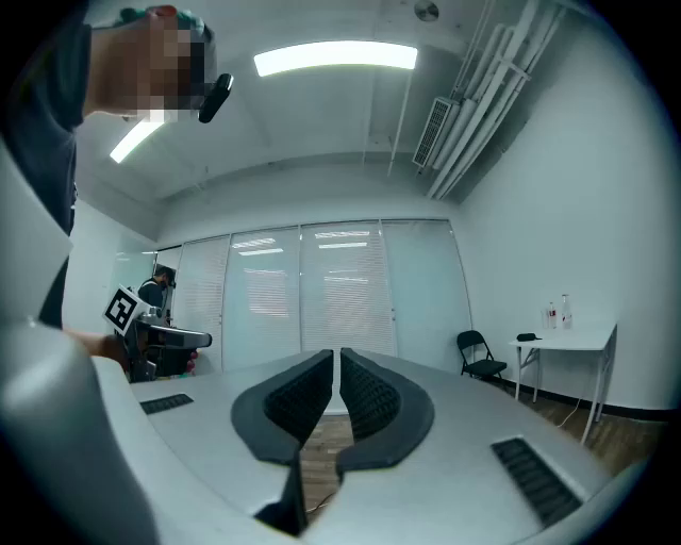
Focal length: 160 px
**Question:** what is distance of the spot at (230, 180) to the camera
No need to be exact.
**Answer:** That's 248 cm.

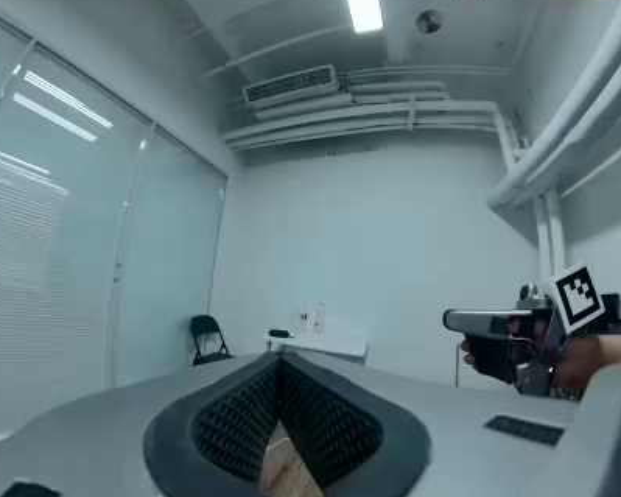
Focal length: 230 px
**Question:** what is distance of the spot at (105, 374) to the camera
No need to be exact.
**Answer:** That's 121 cm.

